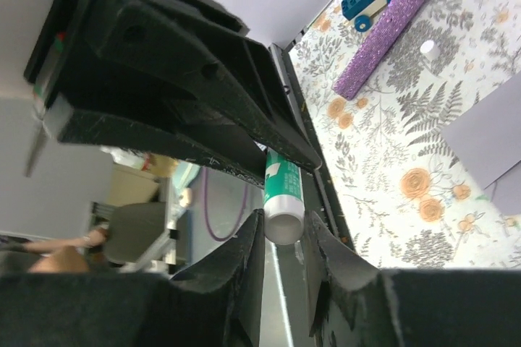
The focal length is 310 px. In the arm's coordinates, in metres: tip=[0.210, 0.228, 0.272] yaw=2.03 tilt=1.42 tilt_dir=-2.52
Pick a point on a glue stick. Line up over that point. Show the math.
Glue stick: at (284, 205)
Where the gripper would land: (488, 277)
Gap right in the picture ≈ 0.012 m, after correcting for the viewing angle (in raw pixels, the point is left of the landing spot)
Gap up in the picture ≈ -0.001 m
Picture right, in the arm's axes = (cos(yaw), sin(yaw)) = (cos(2.03), sin(2.03)) = (-0.443, 0.896)
Picture up, in the arm's axes = (-sin(yaw), cos(yaw)) = (-0.896, -0.443)
Move = gap right * picture right + gap up * picture up = 0.012 * (-0.443, 0.896) + (-0.001) * (-0.896, -0.443) = (-0.004, 0.011) m
Goal = tip + move = (0.210, 0.228) + (-0.004, 0.011) = (0.206, 0.239) m
Length of the move = sqrt((-0.004)^2 + 0.011^2) = 0.012 m
Already lined up (within 0.02 m)? 0.012 < 0.02, so yes
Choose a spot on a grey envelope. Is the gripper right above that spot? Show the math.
Grey envelope: at (493, 137)
Where the gripper would land: (488, 277)
Gap right in the picture ≈ 0.044 m
Gap up in the picture ≈ 0.141 m
Picture right, in the arm's axes = (cos(yaw), sin(yaw)) = (cos(2.03), sin(2.03)) = (-0.443, 0.896)
Picture up, in the arm's axes = (-sin(yaw), cos(yaw)) = (-0.896, -0.443)
Move = gap right * picture right + gap up * picture up = 0.044 * (-0.443, 0.896) + 0.141 * (-0.896, -0.443) = (-0.146, -0.023) m
Goal = tip + move = (0.210, 0.228) + (-0.146, -0.023) = (0.064, 0.205) m
Length of the move = sqrt((-0.146)^2 + (-0.023)^2) = 0.148 m
Lined up (within 0.02 m)? 0.148 >= 0.02, so no
